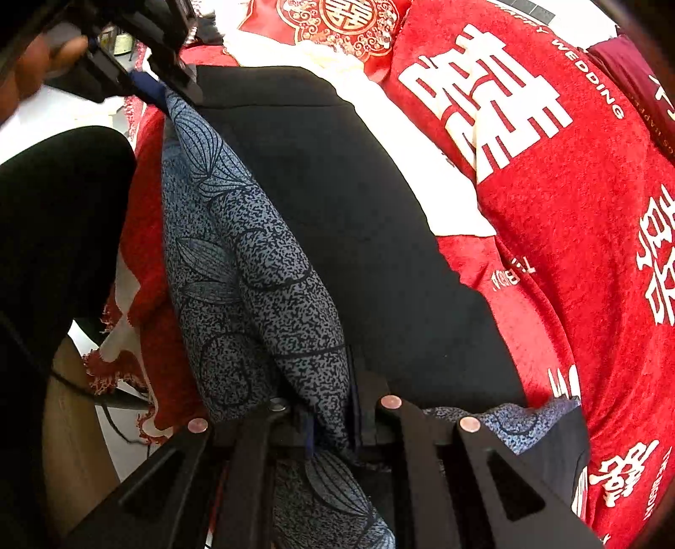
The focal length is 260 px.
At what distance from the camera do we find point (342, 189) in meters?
0.157

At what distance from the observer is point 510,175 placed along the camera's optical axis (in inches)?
13.56

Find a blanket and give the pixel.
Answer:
(570, 253)

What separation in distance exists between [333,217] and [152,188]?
0.121m

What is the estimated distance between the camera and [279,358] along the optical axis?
0.081 meters

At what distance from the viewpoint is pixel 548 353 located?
0.243 metres

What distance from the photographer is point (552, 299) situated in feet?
1.059

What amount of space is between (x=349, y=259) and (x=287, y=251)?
6.0cm

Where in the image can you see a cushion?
(338, 25)

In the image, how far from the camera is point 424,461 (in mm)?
49

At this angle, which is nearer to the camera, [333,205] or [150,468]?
[150,468]

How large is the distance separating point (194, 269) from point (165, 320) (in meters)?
0.039

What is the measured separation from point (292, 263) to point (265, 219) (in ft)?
0.069

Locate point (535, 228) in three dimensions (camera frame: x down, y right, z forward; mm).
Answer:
(-95, 343, 332)

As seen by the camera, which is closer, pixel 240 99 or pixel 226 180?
pixel 226 180

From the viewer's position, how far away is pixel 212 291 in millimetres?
98

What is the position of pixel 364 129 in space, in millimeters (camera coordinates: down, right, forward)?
(-130, 27, 187)

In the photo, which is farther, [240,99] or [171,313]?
[240,99]

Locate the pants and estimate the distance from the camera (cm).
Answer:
(338, 219), 15.1 cm

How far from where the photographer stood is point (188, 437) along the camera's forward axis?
0.054m
